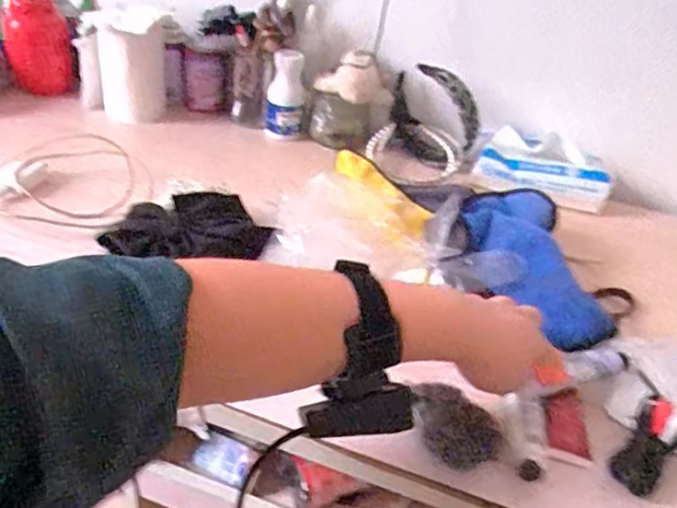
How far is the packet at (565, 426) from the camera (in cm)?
44.2
